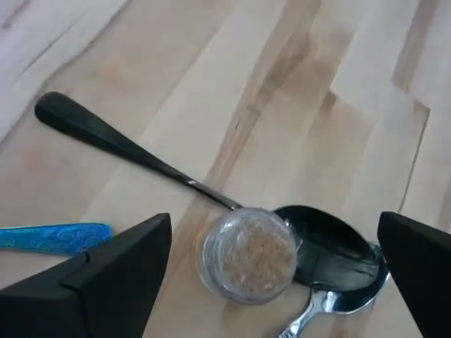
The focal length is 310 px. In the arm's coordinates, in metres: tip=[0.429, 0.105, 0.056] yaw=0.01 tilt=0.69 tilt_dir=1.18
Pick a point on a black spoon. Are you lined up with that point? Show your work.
Black spoon: at (338, 266)
Spot straight below the gripper: (264, 228)
Offset right in the image ≈ 0.058 m
Offset up in the image ≈ -0.016 m
Image right, in the arm's axes = (cos(yaw), sin(yaw)) = (cos(0.01), sin(0.01)) = (1.000, 0.010)
Image up, in the arm's axes = (-sin(yaw), cos(yaw)) = (-0.010, 1.000)
Move = offset right × image right + offset up × image up = 0.058 × (1.000, 0.010) + (-0.016) × (-0.010, 1.000) = (0.058, -0.015) m
Goal = tip + move = (0.429, 0.105) + (0.058, -0.015) = (0.487, 0.090) m
Distance to move = √(0.058² + (-0.015)²) = 0.060 m
Lined up (within 0.02 m)? 0.060 ≥ 0.02, so no
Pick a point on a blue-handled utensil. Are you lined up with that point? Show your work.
Blue-handled utensil: at (61, 238)
Spot straight below the gripper: (264, 228)
Offset right in the image ≈ -0.085 m
Offset up in the image ≈ -0.002 m
Image right, in the arm's axes = (cos(yaw), sin(yaw)) = (cos(0.01), sin(0.01)) = (1.000, 0.010)
Image up, in the arm's axes = (-sin(yaw), cos(yaw)) = (-0.010, 1.000)
Move = offset right × image right + offset up × image up = -0.085 × (1.000, 0.010) + (-0.002) × (-0.010, 1.000) = (-0.085, -0.003) m
Goal = tip + move = (0.429, 0.105) + (-0.085, -0.003) = (0.344, 0.102) m
Distance to move = √((-0.085)² + (-0.003)²) = 0.085 m
Lined up (within 0.02 m)? 0.085 ≥ 0.02, so no
